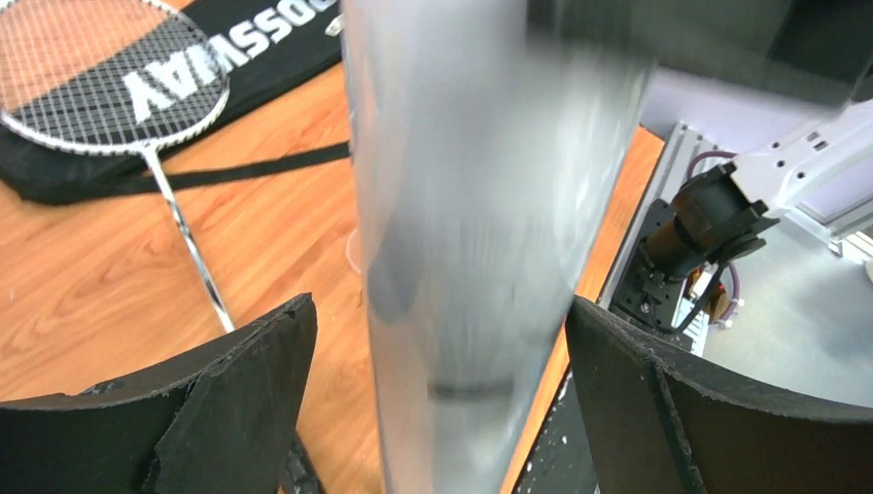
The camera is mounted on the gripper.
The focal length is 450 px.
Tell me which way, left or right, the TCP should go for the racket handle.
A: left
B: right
A

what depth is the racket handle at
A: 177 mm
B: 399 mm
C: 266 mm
B

